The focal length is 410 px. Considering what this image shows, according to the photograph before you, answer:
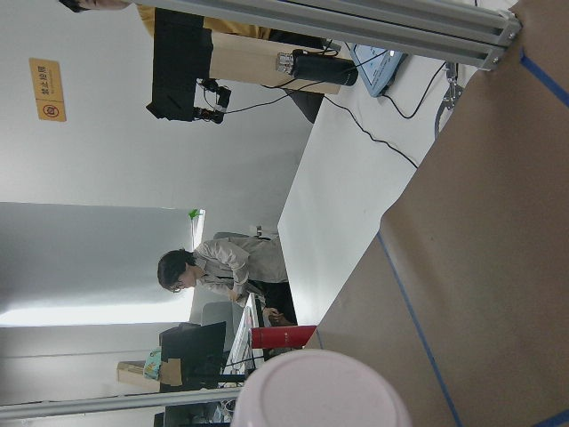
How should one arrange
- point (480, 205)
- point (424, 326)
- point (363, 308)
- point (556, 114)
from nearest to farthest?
point (556, 114) → point (480, 205) → point (424, 326) → point (363, 308)

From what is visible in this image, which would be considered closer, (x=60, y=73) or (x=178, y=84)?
(x=178, y=84)

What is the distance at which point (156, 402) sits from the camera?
1.226 metres

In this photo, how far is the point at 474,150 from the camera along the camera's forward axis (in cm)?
57.3

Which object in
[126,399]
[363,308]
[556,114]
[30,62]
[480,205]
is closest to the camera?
[556,114]

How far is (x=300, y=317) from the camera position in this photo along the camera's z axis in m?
1.485

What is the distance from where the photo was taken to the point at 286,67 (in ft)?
3.642

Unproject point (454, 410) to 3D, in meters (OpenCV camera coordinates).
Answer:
(0.244, 0.286, 0.592)

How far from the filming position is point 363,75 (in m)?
1.053

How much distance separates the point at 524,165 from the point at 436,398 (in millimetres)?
370

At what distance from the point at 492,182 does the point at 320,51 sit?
81.1 centimetres

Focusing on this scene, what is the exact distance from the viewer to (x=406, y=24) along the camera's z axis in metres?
0.468

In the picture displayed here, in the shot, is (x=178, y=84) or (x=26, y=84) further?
(x=26, y=84)

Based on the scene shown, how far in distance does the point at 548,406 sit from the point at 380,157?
666 millimetres

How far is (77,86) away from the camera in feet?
8.058

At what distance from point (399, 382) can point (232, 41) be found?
3.062ft

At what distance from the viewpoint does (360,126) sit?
112.0 centimetres

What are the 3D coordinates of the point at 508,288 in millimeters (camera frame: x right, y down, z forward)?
(278, 95, 510)

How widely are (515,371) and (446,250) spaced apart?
18.7 cm

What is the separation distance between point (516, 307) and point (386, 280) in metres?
0.293

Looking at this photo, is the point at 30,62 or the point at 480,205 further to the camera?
the point at 30,62

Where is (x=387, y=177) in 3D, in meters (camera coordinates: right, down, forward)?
(0.243, -0.083, 0.982)

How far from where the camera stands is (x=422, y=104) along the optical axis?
85.9cm
